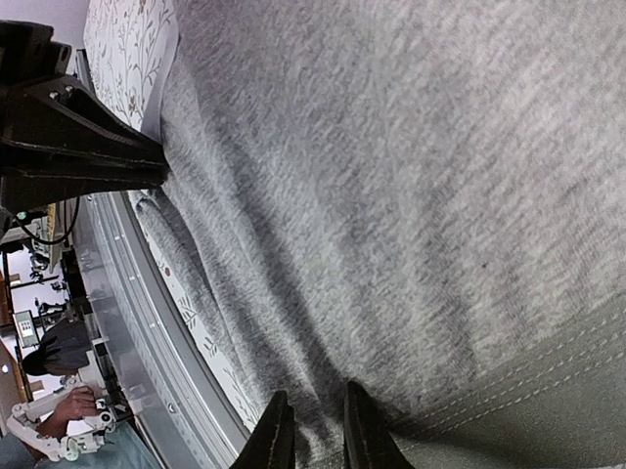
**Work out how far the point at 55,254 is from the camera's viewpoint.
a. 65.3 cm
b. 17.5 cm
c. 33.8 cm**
a

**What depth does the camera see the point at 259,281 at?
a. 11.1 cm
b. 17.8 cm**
a

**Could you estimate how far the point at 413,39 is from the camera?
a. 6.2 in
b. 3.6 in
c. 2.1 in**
c

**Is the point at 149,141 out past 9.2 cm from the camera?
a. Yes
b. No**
a

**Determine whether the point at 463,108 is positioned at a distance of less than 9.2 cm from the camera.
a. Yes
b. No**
a

